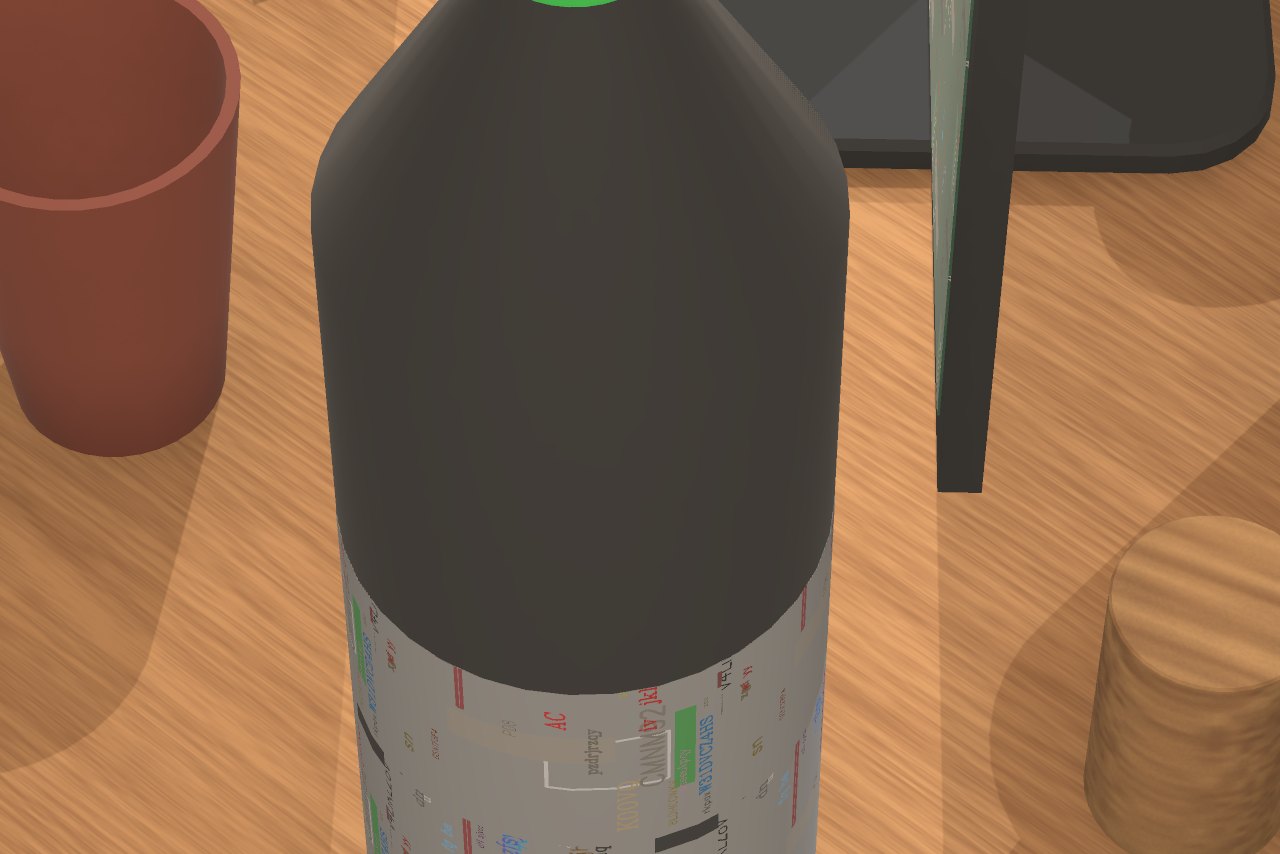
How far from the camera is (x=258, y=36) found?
1076mm

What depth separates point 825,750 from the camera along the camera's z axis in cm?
95.1

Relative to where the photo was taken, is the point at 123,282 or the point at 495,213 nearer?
the point at 495,213

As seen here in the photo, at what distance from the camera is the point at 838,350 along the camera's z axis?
752mm

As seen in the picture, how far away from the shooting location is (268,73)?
1.069 meters

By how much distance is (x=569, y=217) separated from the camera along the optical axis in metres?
0.698

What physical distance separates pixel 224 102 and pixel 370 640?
178mm

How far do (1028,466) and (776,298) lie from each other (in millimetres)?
288

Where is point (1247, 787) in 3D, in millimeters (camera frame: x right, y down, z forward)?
(122, 72, 910)

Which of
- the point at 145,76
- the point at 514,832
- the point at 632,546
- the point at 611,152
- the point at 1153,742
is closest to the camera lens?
the point at 611,152

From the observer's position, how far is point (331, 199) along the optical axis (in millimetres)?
730

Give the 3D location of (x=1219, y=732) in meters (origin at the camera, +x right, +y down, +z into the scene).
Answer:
(0.114, 0.060, 0.892)

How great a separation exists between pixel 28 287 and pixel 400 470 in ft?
0.740

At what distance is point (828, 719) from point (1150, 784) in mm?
78

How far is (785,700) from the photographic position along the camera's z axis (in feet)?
2.644

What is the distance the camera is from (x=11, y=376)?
994mm

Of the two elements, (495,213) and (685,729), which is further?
(685,729)

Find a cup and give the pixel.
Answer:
(125,260)
